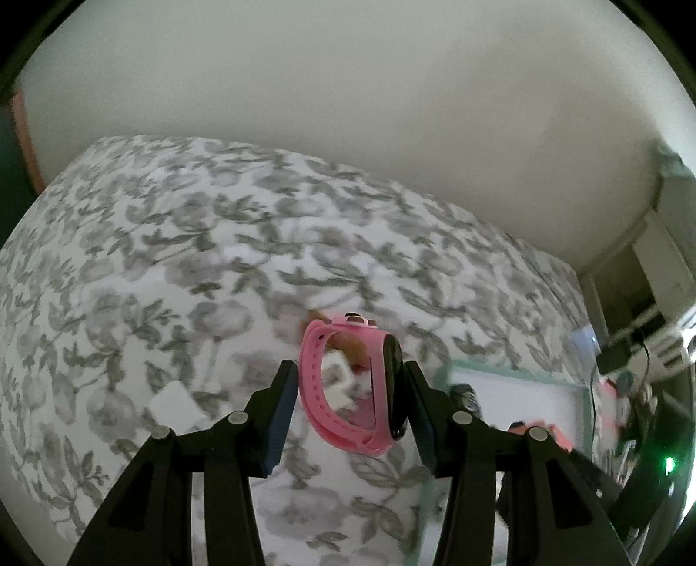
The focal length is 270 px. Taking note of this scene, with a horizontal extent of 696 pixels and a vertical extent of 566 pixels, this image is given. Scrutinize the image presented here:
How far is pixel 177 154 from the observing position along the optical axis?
0.36 m

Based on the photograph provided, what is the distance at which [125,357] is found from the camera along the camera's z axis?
0.20m

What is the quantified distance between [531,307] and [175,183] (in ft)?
1.95

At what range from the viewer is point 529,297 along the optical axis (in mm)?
363

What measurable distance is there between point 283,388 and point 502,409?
280mm

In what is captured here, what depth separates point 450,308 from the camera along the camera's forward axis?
0.31 meters

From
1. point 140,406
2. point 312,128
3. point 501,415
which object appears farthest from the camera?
point 312,128

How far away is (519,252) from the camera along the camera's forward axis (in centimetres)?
41.9

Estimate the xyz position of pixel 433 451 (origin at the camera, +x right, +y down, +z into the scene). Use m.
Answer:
(0.025, 0.044, 0.066)

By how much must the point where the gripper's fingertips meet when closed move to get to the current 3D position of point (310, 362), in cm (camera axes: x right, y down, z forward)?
(-1.7, -0.5, -0.9)

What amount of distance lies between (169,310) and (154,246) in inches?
3.97

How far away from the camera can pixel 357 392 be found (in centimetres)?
24.1

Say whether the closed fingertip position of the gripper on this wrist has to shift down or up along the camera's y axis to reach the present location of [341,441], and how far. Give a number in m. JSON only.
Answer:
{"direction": "down", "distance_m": 0.026}

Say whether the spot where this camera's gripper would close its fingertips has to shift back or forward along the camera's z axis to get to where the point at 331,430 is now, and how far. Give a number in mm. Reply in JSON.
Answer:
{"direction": "back", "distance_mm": 24}

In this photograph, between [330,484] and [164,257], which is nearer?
[330,484]

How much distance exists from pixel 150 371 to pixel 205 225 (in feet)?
0.63

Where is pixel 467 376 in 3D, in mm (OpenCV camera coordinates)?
(134, 86, 267)

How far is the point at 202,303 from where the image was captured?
0.25 meters

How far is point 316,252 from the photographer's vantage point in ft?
1.01

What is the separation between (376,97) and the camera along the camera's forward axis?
33.7 centimetres

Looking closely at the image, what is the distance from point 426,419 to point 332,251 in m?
0.26

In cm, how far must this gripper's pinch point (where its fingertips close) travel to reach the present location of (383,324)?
15.5

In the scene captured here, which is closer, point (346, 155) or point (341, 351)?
point (341, 351)

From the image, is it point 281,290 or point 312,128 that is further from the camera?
point 312,128

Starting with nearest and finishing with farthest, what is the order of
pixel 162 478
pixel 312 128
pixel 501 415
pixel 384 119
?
pixel 162 478, pixel 501 415, pixel 384 119, pixel 312 128

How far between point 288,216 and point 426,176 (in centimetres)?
26.8

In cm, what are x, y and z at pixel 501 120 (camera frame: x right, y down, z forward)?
(25.7, -29.7, 31.7)
